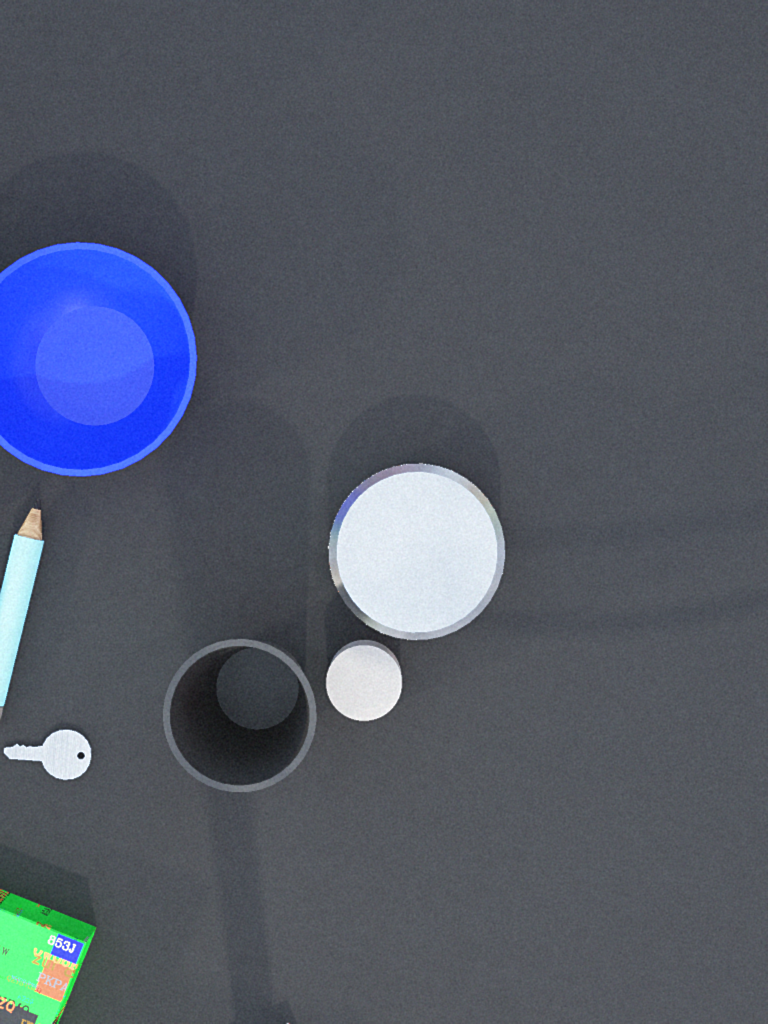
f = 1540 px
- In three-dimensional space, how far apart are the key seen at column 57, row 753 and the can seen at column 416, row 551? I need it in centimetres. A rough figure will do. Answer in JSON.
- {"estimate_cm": 21}
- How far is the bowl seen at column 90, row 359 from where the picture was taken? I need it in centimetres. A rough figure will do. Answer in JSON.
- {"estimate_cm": 77}
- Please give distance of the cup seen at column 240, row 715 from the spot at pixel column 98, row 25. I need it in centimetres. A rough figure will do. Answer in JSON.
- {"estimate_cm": 35}
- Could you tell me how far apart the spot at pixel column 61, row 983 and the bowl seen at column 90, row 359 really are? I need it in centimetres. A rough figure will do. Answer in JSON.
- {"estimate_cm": 31}
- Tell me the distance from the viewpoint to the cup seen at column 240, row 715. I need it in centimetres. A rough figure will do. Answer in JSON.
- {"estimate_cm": 77}
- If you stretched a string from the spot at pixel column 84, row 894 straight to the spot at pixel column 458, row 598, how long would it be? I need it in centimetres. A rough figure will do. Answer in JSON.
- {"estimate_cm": 24}
